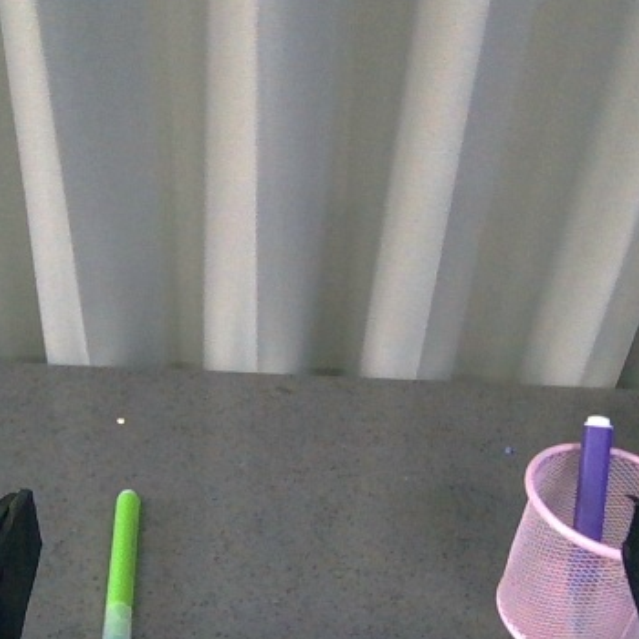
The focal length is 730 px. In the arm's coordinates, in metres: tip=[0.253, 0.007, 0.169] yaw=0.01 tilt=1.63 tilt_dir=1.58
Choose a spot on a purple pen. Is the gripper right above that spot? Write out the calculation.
Purple pen: pixel (597, 428)
Going straight down, the gripper lands: below the image
Error right in the image ≈ 0.186 m
Error up in the image ≈ 0.264 m
Image right, in the arm's axes = (cos(yaw), sin(yaw)) = (cos(0.01), sin(0.01)) = (1.000, 0.010)
Image up, in the arm's axes = (-sin(yaw), cos(yaw)) = (-0.010, 1.000)
Move = error right × image right + error up × image up = 0.186 × (1.000, 0.010) + 0.264 × (-0.010, 1.000) = (0.183, 0.266) m
New position = tip + move = (0.253, 0.007) + (0.183, 0.266) = (0.436, 0.273) m
Distance to move = √(0.183² + 0.266²) = 0.323 m
Lined up (within 0.02 m)? 0.323 ≥ 0.02, so no
